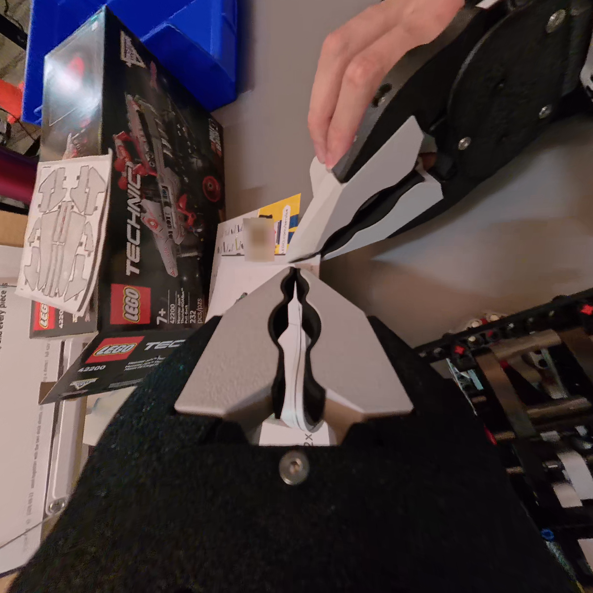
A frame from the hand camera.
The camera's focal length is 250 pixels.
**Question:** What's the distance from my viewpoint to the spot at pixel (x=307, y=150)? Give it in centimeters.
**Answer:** 27.5 cm

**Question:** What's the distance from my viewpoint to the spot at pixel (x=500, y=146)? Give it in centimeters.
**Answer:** 13.1 cm

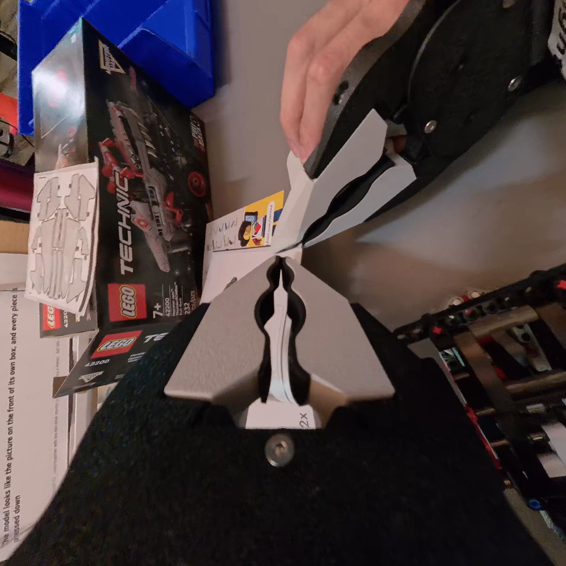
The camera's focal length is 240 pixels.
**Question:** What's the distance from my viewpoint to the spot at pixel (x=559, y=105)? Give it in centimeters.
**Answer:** 17.6 cm

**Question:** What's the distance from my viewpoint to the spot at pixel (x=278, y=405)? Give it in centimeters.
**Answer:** 25.4 cm

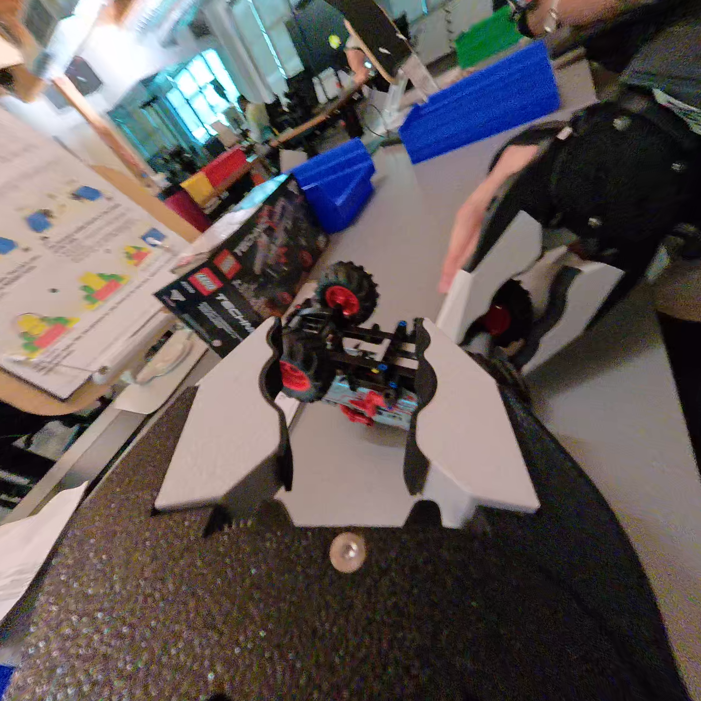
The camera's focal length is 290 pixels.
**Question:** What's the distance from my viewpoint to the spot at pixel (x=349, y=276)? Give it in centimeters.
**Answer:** 23.5 cm

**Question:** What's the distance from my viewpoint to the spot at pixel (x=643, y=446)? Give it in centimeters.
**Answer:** 17.9 cm

